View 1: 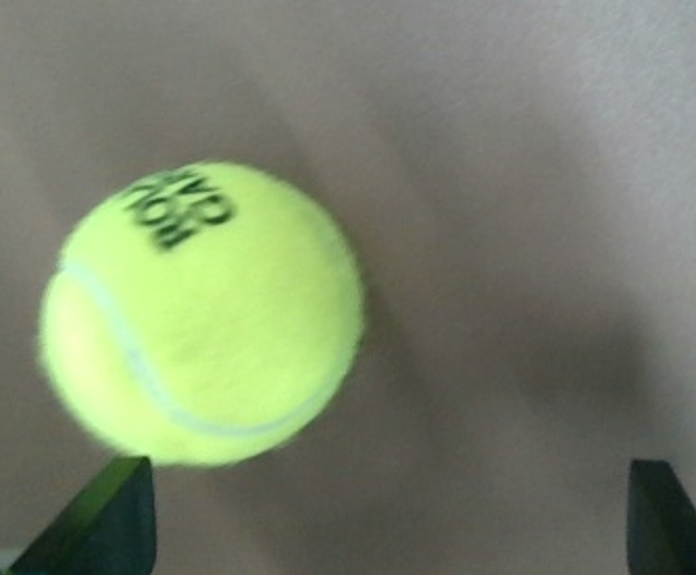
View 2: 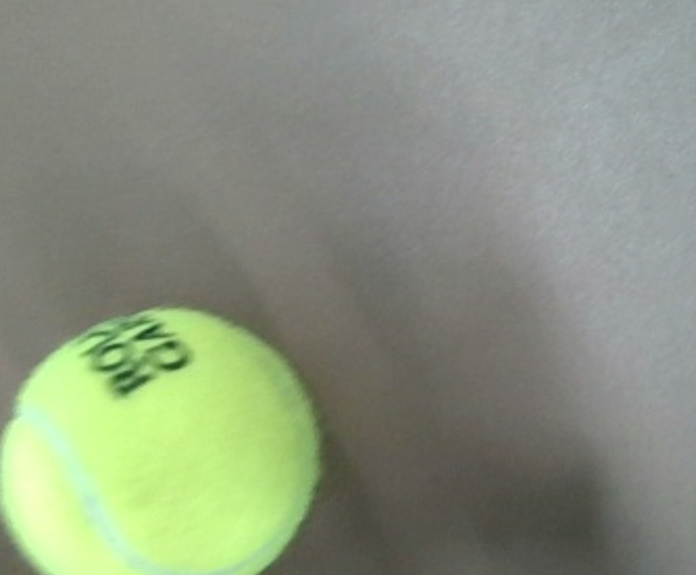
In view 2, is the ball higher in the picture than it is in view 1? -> no
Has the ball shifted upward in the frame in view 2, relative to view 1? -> no
